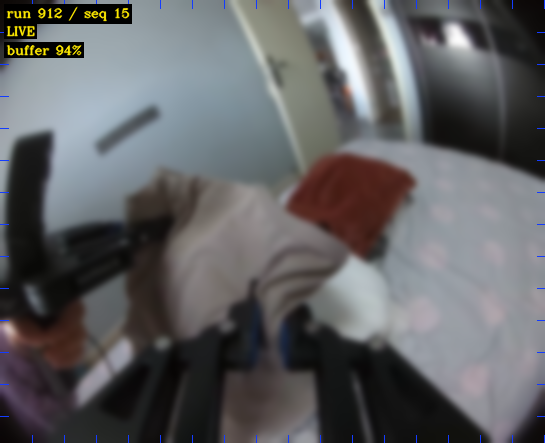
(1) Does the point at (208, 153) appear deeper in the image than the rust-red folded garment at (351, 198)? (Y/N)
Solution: Y.
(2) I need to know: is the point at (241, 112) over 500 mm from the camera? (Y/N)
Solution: Y.
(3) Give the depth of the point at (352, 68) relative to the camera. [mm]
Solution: 2090
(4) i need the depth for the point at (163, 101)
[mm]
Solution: 980
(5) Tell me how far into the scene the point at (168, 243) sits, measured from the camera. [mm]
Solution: 162
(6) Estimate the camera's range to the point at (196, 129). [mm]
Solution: 1172
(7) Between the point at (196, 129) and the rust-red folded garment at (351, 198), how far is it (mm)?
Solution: 1167
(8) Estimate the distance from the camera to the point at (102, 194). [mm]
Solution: 914
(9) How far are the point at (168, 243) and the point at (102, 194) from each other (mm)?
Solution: 1178
